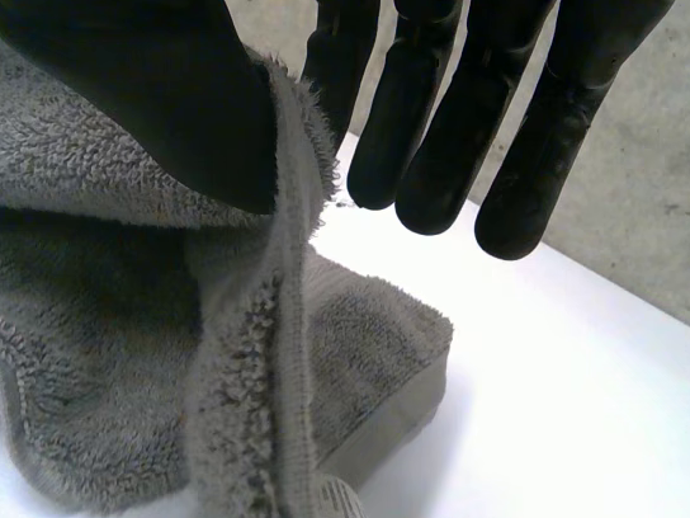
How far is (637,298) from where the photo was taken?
572mm

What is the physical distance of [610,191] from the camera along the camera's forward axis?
57.2cm

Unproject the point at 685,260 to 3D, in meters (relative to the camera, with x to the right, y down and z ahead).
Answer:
(0.388, 0.002, 0.557)

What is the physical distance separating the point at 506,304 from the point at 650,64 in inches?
12.64

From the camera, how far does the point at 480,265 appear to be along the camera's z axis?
48.8cm

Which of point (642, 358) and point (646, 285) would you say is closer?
point (642, 358)

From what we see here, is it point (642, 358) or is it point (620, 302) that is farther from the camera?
point (620, 302)

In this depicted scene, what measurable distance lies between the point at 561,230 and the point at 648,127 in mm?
148

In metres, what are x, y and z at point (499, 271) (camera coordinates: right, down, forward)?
(0.155, 0.012, 0.499)

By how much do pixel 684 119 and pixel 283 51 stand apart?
0.515 m

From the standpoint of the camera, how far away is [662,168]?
0.542 metres

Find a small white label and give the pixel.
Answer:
(341,504)

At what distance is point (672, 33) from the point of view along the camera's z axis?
0.505m

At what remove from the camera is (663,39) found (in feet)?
1.672

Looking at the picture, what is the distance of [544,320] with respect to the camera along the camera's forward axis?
1.443 feet

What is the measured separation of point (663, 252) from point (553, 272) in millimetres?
137

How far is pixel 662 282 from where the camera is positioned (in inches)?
22.58
